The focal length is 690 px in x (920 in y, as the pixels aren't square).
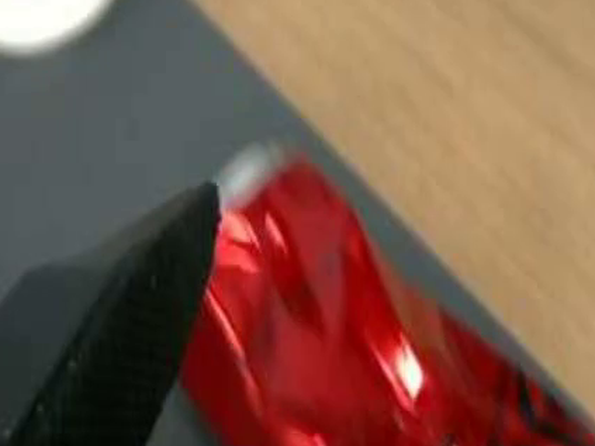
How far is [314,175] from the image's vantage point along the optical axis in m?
0.196

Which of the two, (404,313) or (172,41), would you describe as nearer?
(404,313)

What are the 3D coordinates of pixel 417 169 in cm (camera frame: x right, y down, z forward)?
(4.8, -1.6, 26.8)

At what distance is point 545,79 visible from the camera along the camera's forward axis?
0.316m

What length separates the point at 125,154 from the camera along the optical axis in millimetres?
241

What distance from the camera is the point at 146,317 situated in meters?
0.102

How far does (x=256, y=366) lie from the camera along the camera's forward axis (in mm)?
163

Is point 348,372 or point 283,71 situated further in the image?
point 283,71

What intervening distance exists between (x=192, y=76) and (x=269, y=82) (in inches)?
1.14

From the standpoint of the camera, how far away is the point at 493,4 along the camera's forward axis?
336 mm

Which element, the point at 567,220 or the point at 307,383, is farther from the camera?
the point at 567,220

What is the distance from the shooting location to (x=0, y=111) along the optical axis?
9.43 inches

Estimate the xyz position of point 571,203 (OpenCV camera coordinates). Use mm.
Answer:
(117, -6, 278)

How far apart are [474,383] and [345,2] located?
6.37 inches

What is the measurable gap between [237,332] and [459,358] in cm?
7.2

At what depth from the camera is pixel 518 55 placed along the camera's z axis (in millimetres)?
322

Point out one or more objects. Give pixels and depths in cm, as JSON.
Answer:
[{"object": "crushed red can", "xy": [422, 443], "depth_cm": 16.5}]

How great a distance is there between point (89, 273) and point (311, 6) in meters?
0.220
